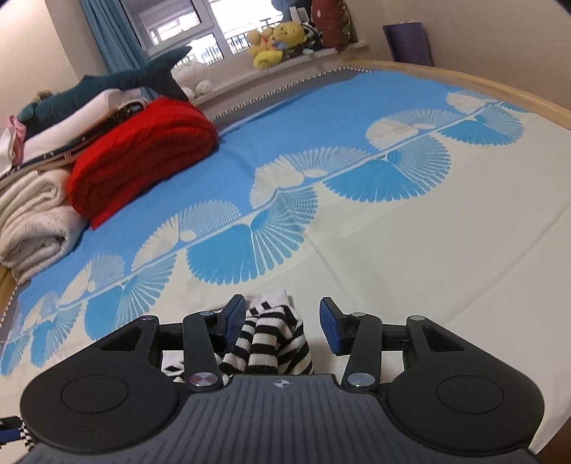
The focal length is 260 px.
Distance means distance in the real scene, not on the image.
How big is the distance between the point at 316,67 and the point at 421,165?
44.27 inches

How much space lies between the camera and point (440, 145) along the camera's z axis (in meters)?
0.45

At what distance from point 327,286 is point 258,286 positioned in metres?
0.10

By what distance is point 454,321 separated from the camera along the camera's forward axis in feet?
0.75

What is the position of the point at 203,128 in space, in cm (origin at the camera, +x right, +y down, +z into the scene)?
(-25.9, -36.9, 81.4)

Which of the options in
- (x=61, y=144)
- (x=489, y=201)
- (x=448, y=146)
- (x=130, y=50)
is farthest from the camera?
(x=130, y=50)

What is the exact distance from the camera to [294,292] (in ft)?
1.10

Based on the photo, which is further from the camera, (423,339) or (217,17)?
(217,17)

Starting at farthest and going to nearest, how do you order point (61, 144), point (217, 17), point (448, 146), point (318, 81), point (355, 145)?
point (217, 17) > point (318, 81) > point (61, 144) > point (355, 145) > point (448, 146)

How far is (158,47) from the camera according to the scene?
157.2 cm

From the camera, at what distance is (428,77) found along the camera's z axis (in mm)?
743

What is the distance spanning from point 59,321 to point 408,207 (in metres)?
0.81

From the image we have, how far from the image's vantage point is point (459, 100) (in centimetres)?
56.5

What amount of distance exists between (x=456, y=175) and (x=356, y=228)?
0.21 metres

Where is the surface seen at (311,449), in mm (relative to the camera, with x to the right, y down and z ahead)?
(5, 38, 37)

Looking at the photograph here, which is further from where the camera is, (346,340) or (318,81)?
(318,81)

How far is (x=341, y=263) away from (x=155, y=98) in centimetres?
97.2

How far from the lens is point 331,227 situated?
39.8cm

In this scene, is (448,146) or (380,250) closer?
(380,250)

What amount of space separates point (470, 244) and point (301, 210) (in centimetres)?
27.6

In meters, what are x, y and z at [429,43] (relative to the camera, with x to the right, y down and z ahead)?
(0.764, -1.007, 0.943)

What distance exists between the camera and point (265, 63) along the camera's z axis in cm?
116.2

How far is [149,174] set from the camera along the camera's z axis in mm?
824
